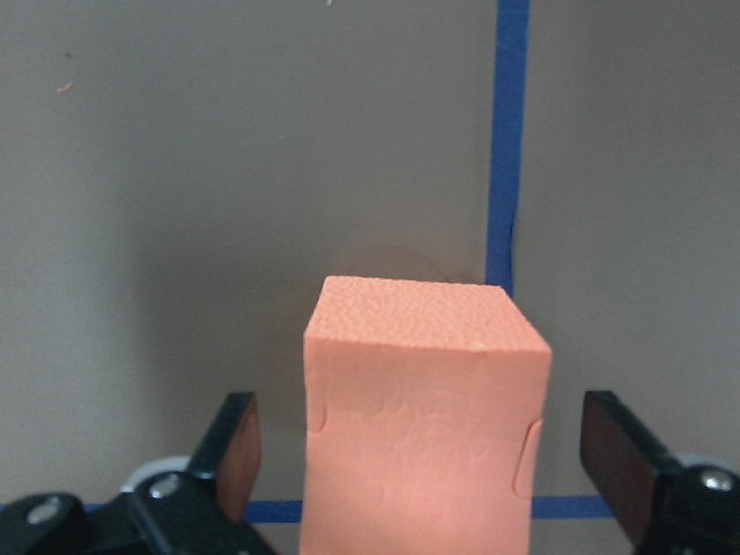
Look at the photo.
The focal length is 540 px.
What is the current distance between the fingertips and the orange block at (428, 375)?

3.7 cm

